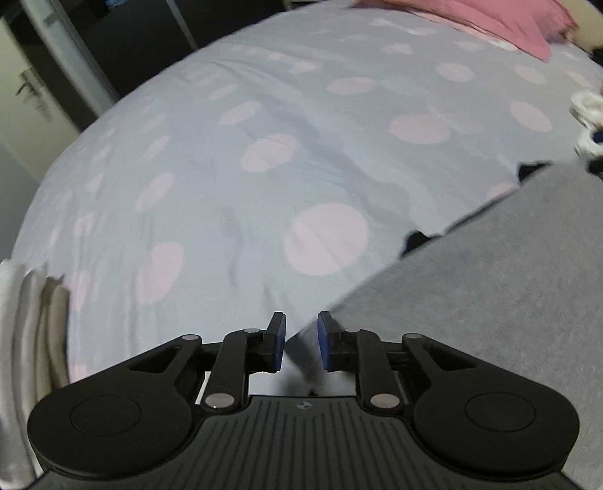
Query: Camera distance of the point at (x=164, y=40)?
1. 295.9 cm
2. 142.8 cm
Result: 2. 142.8 cm
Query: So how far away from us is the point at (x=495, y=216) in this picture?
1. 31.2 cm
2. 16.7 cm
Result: 2. 16.7 cm
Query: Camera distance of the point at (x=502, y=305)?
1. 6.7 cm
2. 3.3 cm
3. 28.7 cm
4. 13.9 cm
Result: 4. 13.9 cm
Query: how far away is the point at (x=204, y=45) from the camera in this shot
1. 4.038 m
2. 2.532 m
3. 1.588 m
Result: 3. 1.588 m
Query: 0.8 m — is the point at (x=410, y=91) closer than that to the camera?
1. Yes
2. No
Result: 1. Yes
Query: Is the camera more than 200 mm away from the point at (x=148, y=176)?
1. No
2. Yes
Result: 2. Yes
